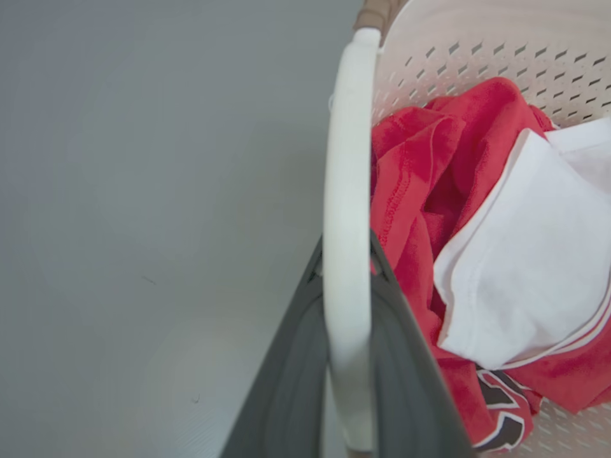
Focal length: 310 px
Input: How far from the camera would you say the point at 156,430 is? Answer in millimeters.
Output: The point at 156,430 has a depth from the camera of 232 millimeters.
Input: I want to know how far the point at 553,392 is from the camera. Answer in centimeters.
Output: The z-distance from the camera to the point at 553,392 is 17.2 centimeters.
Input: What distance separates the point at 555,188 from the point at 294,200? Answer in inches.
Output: The real-world distance between the point at 555,188 and the point at 294,200 is approximately 6.9 inches.
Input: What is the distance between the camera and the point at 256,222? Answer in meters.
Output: The point at 256,222 is at a depth of 0.253 meters.
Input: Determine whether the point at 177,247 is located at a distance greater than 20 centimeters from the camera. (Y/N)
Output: Y
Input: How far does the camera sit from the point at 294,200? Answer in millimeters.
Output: Looking through the camera, the point at 294,200 is about 252 millimeters away.
